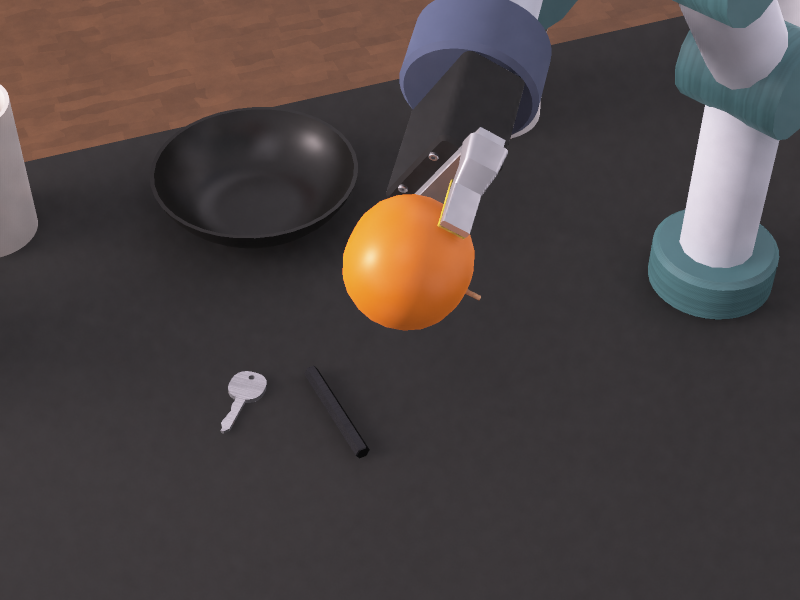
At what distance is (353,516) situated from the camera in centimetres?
84.7

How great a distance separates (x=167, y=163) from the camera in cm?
104.1

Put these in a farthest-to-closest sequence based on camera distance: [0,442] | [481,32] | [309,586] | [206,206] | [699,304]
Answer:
[206,206]
[699,304]
[0,442]
[309,586]
[481,32]

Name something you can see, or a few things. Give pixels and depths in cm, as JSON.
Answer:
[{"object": "key", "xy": [243, 395], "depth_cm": 91.1}]

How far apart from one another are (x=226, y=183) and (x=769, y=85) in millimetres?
421

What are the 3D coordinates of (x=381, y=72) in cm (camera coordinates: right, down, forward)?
(-3.5, -43.5, 270.0)

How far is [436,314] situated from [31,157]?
1988 millimetres

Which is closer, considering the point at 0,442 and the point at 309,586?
the point at 309,586

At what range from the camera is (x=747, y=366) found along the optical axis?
935mm

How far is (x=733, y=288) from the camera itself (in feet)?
3.09

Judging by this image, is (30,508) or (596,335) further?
(596,335)

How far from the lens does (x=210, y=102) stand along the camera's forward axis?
2631mm

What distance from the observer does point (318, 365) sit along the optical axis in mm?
935

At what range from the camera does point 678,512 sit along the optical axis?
2.786 ft

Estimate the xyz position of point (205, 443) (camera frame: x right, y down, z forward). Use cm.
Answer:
(-12.2, 9.0, 88.7)

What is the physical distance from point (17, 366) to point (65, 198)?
172 millimetres

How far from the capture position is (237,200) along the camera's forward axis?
1.05m

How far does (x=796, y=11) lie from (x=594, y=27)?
1.73 meters
